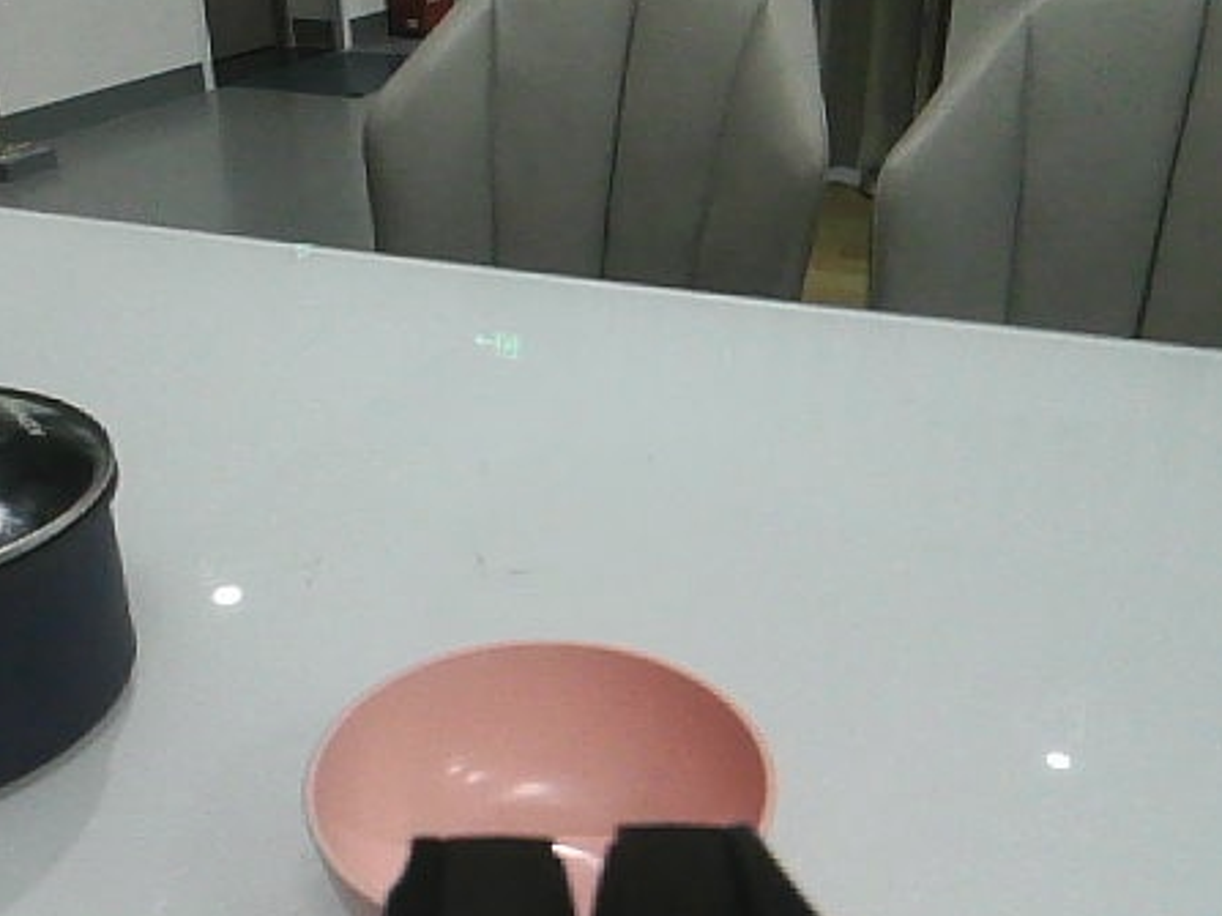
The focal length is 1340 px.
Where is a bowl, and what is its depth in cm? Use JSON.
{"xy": [539, 764], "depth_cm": 44.1}
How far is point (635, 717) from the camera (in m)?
0.43
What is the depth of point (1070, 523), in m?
0.63
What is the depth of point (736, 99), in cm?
127.2
